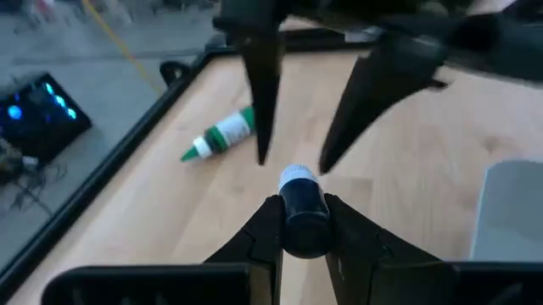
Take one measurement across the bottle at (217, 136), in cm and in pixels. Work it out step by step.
Actual span ≈ 3.4 cm
Edge pixels: (212, 127), (225, 149)
Apparent span = √((225 - 212)² + (149 - 127)²) = 26 px
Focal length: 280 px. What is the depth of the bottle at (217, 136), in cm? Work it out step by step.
Depth = focal length · actual span / apparent span = 280 · 3.4 / 26 = 36.6 cm
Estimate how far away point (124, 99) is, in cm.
242.8
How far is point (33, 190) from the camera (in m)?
1.816
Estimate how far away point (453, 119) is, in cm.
32.6
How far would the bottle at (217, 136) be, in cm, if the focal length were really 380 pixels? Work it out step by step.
Depth = focal length · actual span / apparent span = 380 · 3.4 / 26 = 49.7 cm
